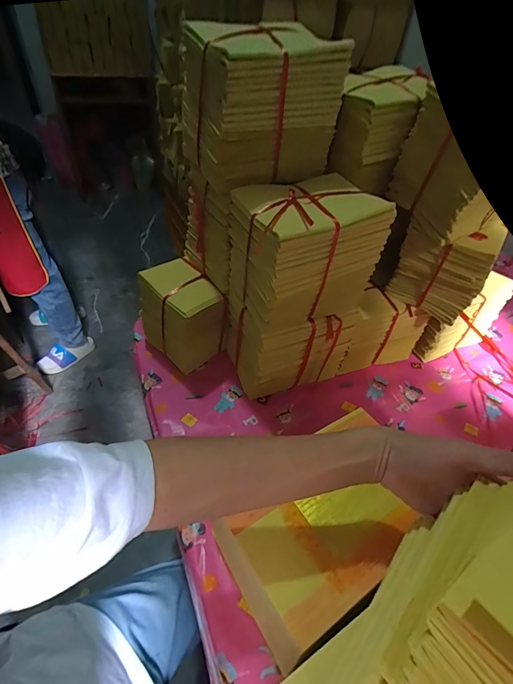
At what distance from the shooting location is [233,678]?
35.4 centimetres

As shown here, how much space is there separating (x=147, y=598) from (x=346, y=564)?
359mm

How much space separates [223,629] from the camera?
0.384m

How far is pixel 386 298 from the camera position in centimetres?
56.5

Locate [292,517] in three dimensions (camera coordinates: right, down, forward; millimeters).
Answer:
(39, 187, 389)

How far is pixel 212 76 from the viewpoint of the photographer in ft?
1.329

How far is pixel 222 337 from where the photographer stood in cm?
61.1

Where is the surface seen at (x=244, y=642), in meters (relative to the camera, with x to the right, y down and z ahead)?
(-0.012, 0.310, 0.378)

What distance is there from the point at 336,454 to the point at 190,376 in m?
0.371

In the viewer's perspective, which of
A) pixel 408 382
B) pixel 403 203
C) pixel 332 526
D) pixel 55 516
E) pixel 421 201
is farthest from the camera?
pixel 408 382

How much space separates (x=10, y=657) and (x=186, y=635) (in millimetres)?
233

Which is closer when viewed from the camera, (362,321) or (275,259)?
(275,259)

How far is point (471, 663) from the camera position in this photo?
5.93 inches

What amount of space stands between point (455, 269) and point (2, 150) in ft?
4.140

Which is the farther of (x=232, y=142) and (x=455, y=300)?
(x=455, y=300)

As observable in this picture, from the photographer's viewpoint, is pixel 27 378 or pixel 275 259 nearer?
pixel 275 259

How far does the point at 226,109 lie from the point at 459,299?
40.7cm

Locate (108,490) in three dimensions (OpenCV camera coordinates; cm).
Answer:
(-10.7, 10.7, 26.4)

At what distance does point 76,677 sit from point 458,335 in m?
0.759

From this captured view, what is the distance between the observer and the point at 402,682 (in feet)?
0.549

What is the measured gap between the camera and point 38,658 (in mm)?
429

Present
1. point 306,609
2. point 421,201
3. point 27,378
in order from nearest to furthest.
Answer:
1. point 306,609
2. point 421,201
3. point 27,378

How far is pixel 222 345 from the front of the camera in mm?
641
